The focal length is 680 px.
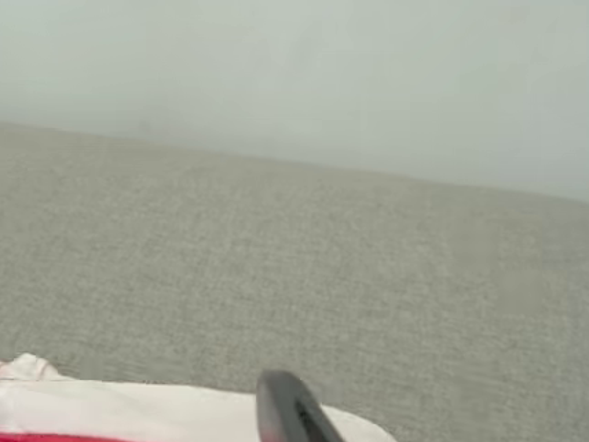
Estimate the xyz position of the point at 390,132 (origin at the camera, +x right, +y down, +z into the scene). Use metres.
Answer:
(0.067, -0.062, 0.557)

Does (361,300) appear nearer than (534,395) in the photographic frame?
No

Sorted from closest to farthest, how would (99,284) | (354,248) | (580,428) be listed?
(580,428)
(99,284)
(354,248)

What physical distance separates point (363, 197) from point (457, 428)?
6.35 inches

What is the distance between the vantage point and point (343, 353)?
0.271 meters

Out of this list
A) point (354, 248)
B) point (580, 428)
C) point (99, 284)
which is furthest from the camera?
point (354, 248)

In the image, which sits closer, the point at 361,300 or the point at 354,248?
the point at 361,300

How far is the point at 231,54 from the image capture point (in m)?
0.542

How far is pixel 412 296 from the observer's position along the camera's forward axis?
30.7cm

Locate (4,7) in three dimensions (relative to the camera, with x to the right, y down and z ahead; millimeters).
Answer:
(-227, -169, 544)

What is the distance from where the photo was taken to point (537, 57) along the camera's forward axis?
51.7cm

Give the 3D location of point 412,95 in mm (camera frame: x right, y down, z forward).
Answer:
(79, -85, 541)

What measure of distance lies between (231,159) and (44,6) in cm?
23.9

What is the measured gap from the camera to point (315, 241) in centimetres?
33.7

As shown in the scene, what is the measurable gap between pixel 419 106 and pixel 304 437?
47.0cm

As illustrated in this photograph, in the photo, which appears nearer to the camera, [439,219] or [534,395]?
[534,395]

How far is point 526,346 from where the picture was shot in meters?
0.286

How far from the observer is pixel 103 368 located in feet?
0.819

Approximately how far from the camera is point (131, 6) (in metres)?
0.532

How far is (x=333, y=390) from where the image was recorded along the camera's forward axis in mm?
254

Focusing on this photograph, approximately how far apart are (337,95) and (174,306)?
30.2cm

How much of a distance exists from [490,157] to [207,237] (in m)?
0.295

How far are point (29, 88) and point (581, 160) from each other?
0.429 meters
